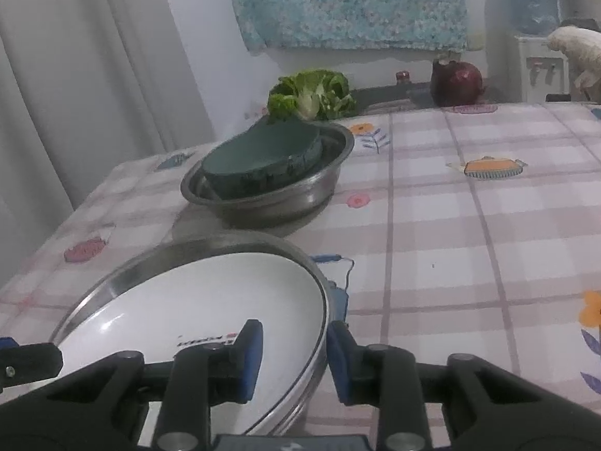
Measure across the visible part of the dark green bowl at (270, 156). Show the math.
Actual span ~ 10.6 cm
Edges: (205, 178), (320, 137)
Span in the image = sqrt((320 - 205)**2 + (178 - 137)**2) = 122 px
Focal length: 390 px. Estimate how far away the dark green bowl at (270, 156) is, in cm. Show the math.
Depth = focal length * actual span / span in the image = 390 * 10.6 / 122 = 33.9 cm
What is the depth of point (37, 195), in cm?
117.6
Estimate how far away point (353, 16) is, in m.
1.75
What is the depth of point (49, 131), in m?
1.19
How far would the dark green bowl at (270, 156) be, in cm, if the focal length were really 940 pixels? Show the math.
Depth = focal length * actual span / span in the image = 940 * 10.6 / 122 = 81.7 cm
